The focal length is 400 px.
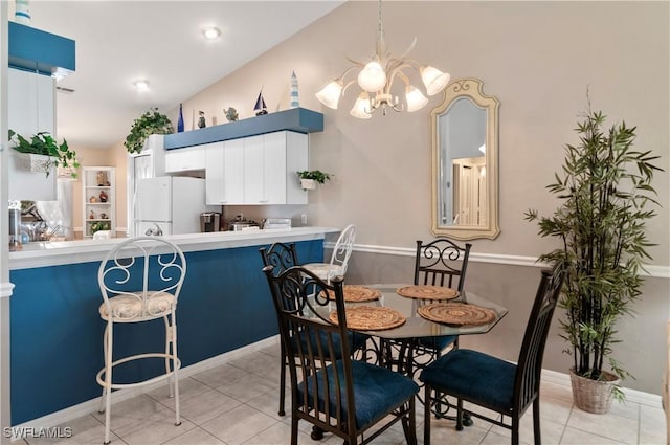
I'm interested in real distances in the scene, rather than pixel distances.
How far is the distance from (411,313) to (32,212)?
12.3ft

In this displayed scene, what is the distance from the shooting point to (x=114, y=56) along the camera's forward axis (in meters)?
4.08

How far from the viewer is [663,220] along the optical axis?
249cm

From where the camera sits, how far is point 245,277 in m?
3.36

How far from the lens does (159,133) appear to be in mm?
5375

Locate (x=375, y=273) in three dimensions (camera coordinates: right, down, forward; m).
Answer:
(0.40, 0.50, 3.90)

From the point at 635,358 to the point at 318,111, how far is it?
3.42 metres

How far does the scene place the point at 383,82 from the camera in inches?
86.5

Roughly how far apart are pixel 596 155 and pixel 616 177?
0.58ft

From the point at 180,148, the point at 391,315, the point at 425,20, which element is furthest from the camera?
the point at 180,148

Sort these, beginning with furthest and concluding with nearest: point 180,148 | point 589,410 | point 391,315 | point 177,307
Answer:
point 180,148 > point 177,307 > point 589,410 > point 391,315

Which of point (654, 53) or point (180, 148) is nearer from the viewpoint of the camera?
point (654, 53)

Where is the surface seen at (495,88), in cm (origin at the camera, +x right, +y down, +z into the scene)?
(125, -105, 309)

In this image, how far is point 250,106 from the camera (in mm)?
4859

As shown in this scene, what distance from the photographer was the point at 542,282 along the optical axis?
1625 millimetres

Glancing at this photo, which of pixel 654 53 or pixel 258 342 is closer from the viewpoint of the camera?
pixel 654 53

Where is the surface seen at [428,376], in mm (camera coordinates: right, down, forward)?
(467, 768, 1977)

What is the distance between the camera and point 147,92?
5.05m

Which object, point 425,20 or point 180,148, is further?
point 180,148

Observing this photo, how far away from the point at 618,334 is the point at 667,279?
472mm

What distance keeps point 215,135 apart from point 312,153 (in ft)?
4.26

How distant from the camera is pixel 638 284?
93.0 inches

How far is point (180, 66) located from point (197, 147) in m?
0.96
